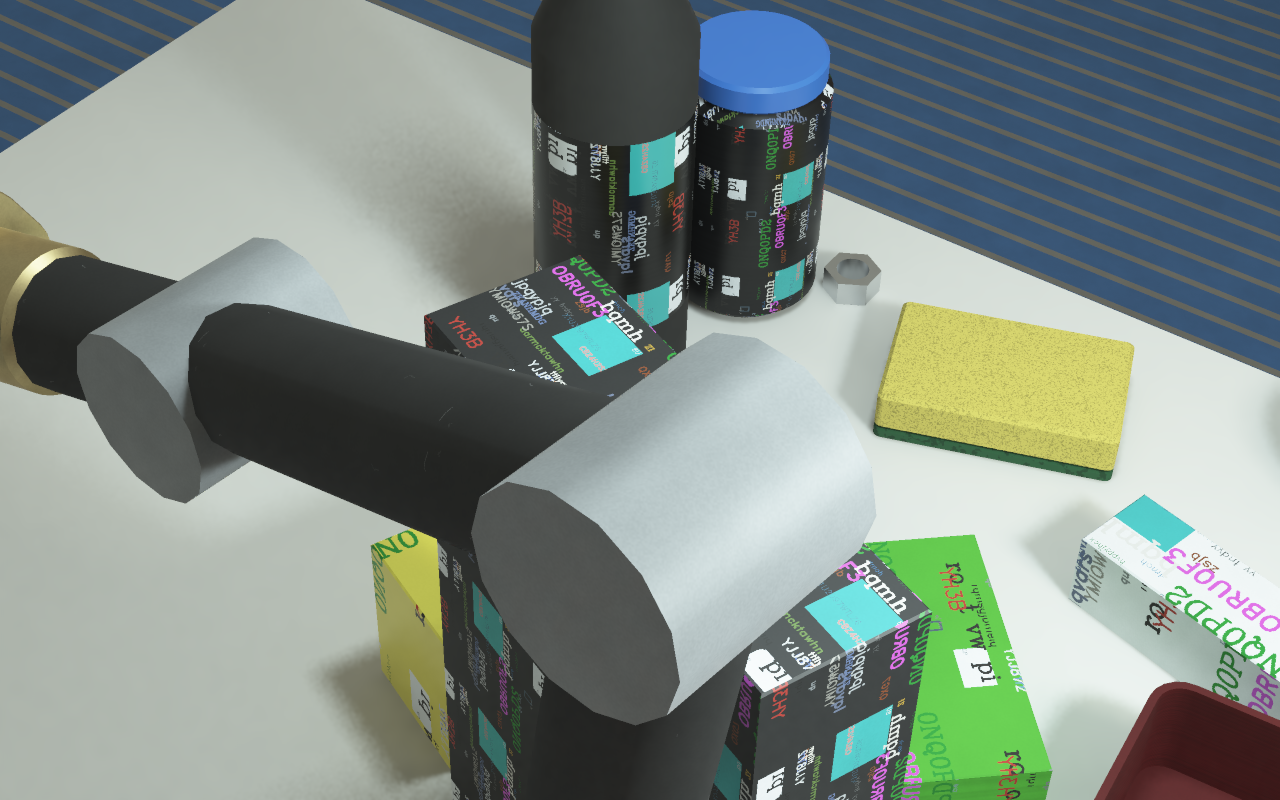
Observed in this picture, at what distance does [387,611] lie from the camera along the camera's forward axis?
90.3 centimetres

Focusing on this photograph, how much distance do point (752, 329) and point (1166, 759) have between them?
321mm

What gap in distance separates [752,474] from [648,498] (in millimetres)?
25

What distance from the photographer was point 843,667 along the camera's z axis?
0.608 meters

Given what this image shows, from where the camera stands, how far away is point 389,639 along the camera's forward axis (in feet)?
3.001

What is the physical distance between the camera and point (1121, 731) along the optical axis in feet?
3.043

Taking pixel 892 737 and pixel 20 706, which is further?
pixel 20 706

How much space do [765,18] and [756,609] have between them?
0.658m

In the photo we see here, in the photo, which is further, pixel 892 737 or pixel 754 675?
pixel 892 737

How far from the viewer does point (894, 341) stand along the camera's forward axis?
3.509 ft

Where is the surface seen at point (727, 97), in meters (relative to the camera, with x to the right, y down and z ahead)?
(0.041, -0.142, 1.030)

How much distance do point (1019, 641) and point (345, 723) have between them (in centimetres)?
29.5

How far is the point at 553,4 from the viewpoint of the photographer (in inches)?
37.64

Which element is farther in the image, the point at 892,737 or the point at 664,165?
the point at 664,165

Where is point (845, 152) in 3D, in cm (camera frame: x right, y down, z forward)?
(21.9, -26.4, 233.9)

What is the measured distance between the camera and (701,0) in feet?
8.375

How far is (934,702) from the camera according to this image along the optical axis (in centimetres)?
84.2
